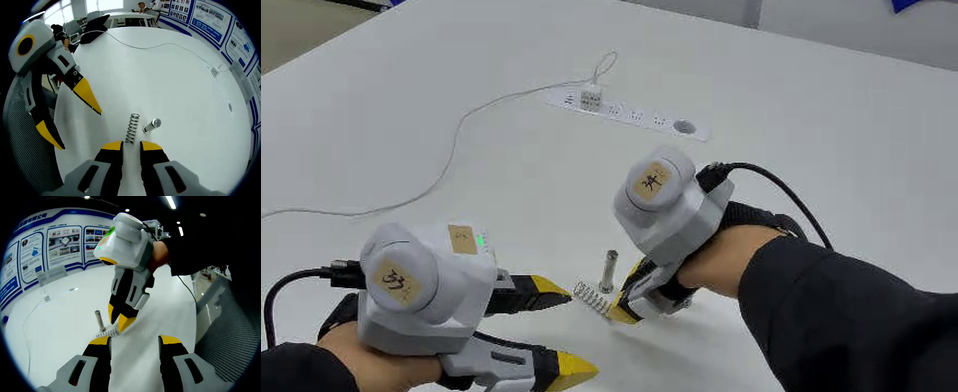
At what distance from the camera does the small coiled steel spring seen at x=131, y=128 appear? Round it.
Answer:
0.15 metres
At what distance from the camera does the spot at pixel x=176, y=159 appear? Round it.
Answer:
0.12 metres
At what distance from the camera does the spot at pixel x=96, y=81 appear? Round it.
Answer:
0.19 metres
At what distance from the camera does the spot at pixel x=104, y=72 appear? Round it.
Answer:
0.21 metres
